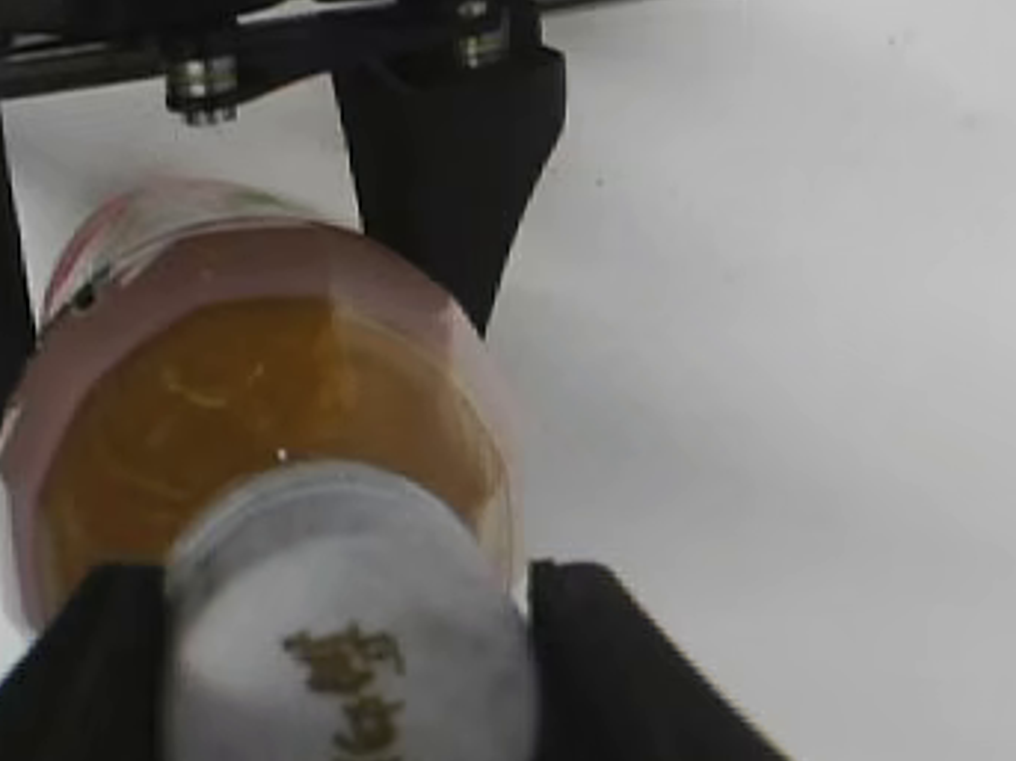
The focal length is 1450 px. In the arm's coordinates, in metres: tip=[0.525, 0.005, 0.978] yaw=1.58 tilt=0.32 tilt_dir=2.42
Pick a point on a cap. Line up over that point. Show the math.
Cap: at (353, 723)
Spot straight below the gripper: (351, 674)
Offset right in the picture: about -0.004 m
Offset up in the picture: about 0.004 m
Picture right, in the arm's axes = (cos(yaw), sin(yaw)) = (cos(1.58), sin(1.58)) = (-0.009, 1.000)
Picture up, in the arm's axes = (-sin(yaw), cos(yaw)) = (-1.000, -0.009)
Move = offset right * picture right + offset up * picture up = -0.004 * (-0.009, 1.000) + 0.004 * (-1.000, -0.009) = (-0.004, -0.004) m
New position = tip + move = (0.525, 0.005) + (-0.004, -0.004) = (0.521, 0.001) m
Length of the move = sqrt((-0.004)^2 + (-0.004)^2) = 0.006 m
Already lined up (within 0.02 m)? 0.006 < 0.02, so yes
